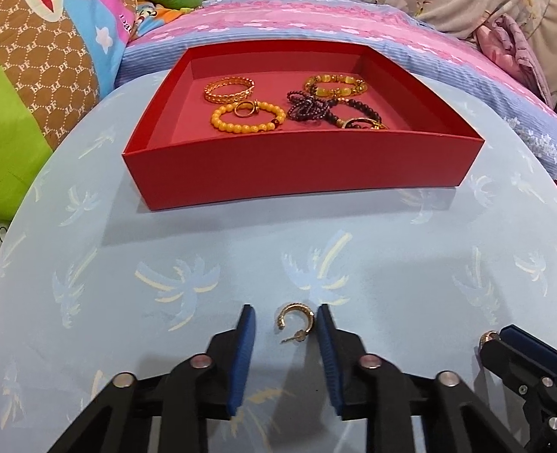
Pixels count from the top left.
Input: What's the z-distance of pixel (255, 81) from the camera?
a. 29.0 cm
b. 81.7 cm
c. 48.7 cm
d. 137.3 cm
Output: a. 29.0 cm
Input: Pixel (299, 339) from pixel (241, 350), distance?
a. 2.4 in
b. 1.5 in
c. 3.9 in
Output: b. 1.5 in
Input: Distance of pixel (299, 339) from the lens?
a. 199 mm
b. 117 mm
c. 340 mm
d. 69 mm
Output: b. 117 mm
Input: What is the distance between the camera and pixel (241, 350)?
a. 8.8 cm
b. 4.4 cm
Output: a. 8.8 cm
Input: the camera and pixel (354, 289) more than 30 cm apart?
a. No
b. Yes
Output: a. No
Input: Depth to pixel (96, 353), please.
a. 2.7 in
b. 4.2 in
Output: b. 4.2 in
